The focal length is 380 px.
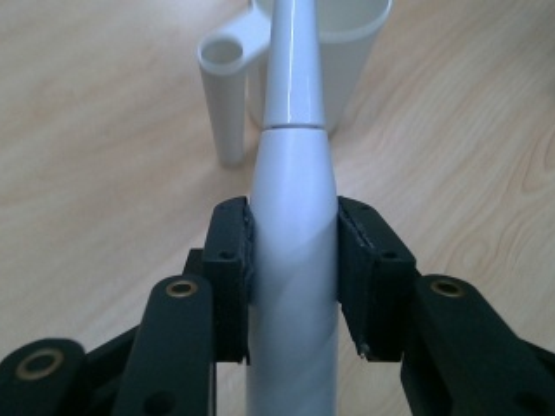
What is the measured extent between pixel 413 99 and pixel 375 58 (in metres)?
0.048

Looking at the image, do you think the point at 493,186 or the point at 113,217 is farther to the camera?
the point at 493,186

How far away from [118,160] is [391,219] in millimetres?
188

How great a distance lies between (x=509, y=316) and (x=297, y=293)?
20.2 cm

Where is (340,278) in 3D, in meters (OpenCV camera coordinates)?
(0.015, 0.017, 0.095)

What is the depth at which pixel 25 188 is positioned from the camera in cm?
23.9

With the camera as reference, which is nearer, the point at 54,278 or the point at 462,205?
the point at 54,278

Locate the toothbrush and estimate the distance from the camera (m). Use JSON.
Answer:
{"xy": [292, 215], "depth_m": 0.090}

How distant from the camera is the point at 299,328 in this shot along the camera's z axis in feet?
0.297

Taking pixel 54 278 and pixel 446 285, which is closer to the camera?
pixel 446 285

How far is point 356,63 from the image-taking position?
0.675 feet

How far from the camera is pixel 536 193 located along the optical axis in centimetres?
27.2

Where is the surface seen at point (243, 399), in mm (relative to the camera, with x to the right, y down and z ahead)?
(-19, 104, 202)

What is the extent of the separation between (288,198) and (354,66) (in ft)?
0.477

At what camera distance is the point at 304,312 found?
0.091 m

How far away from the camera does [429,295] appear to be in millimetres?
71

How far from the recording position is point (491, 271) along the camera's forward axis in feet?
0.805

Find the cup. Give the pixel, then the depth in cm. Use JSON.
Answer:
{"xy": [344, 59], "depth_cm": 19.6}

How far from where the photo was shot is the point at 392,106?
0.292 m
